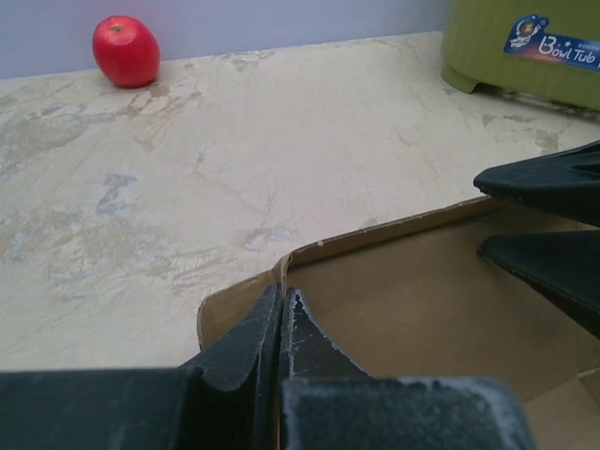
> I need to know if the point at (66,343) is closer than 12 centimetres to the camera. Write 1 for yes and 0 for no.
0
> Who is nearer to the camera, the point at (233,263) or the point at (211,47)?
point at (233,263)
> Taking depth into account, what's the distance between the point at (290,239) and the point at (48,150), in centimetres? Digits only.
28.2
